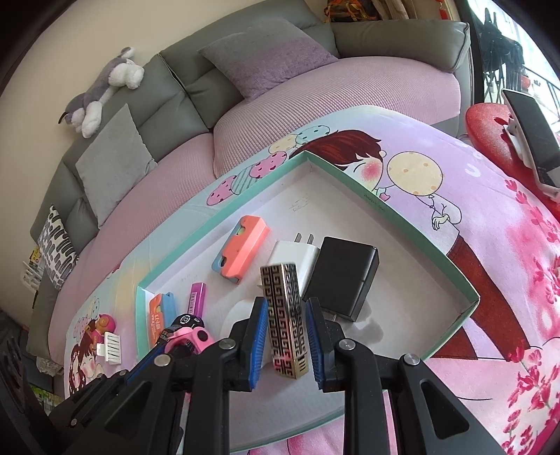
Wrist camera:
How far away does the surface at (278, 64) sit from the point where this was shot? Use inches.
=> approximately 22.2 inches
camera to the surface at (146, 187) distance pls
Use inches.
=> approximately 23.6 inches
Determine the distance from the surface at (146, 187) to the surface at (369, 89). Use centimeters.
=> approximately 72.3 centimeters
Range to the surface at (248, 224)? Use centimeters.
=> approximately 22.2 centimeters
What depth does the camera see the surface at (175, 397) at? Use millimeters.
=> approximately 57 millimeters
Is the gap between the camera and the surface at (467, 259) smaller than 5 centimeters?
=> no
